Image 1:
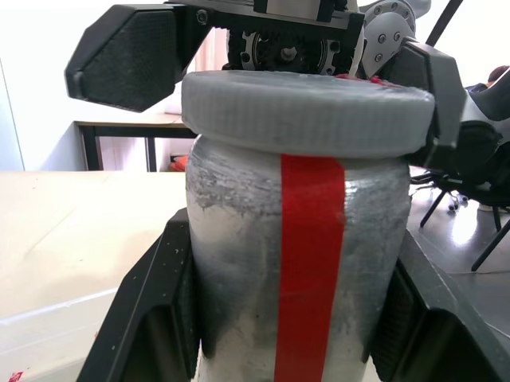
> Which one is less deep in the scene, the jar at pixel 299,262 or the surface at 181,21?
the jar at pixel 299,262
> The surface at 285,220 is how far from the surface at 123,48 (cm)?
5.2 centimeters
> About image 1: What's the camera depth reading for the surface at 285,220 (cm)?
5.5 centimeters
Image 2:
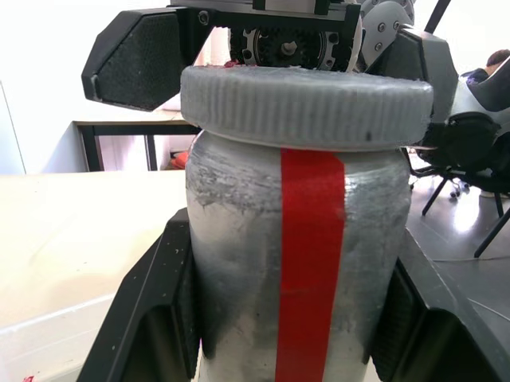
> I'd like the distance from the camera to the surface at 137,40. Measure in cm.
8.2 centimeters
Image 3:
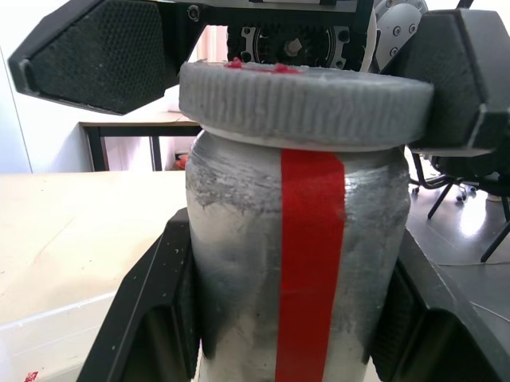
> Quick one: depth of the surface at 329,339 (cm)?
6.2 centimeters
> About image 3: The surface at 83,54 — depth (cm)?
6.3 centimeters
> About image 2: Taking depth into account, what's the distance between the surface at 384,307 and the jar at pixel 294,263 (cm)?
2.5 centimeters
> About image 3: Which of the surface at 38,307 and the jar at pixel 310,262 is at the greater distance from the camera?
the surface at 38,307
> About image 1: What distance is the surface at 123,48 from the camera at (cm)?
6.9 centimeters
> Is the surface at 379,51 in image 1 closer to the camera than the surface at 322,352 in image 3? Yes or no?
no
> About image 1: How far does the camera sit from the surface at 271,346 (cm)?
6.2 centimeters
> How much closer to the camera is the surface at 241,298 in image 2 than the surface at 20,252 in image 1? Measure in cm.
28.6 centimeters
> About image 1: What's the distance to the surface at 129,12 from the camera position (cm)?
7.0 centimeters
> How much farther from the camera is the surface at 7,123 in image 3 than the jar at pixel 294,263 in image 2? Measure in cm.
74.4 centimeters
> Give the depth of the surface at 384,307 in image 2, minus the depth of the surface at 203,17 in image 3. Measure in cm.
-4.2 centimeters
